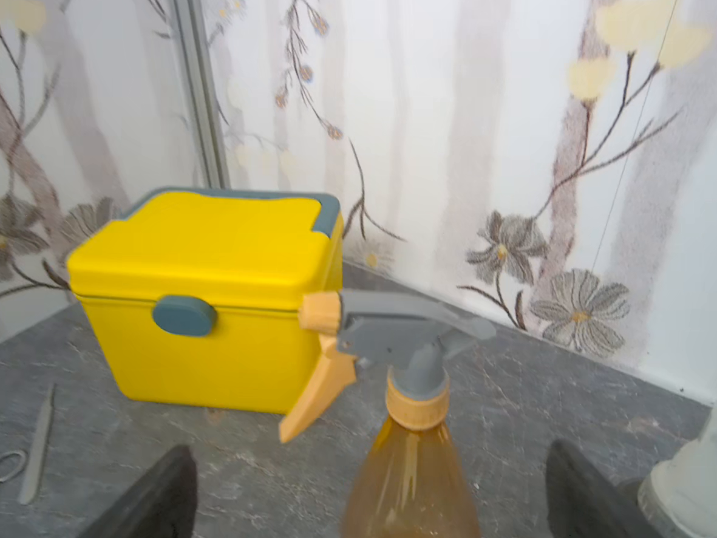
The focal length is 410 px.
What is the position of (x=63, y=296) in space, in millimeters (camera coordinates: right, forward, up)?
(-413, 585, -34)

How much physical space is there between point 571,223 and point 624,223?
48mm

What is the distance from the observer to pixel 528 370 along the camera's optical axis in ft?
1.449

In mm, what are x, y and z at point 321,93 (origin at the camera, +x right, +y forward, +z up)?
(-49, 538, 221)

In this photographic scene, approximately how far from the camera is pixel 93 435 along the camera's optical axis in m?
0.390

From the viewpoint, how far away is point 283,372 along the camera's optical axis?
14.41 inches

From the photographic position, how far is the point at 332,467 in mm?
363

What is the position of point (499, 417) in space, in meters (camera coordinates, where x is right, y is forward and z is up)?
(0.134, 0.399, -0.130)

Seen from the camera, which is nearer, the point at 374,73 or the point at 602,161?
the point at 602,161

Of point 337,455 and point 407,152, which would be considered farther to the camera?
point 407,152

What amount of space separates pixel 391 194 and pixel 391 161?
4.2cm

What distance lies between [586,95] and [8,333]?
0.728 meters

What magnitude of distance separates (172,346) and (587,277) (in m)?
0.423

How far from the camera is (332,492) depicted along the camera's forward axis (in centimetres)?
34.7

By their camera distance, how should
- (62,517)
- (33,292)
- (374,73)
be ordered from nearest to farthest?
(62,517) → (374,73) → (33,292)

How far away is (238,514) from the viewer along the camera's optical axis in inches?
13.16

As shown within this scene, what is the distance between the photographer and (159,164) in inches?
24.95

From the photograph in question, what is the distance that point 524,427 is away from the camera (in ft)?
1.279

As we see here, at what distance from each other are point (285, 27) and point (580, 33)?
13.94 inches

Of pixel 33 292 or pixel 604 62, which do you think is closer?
pixel 604 62

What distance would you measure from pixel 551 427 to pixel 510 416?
0.121 feet

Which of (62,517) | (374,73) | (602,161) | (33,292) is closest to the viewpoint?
(62,517)

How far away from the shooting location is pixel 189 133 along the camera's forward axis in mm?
656
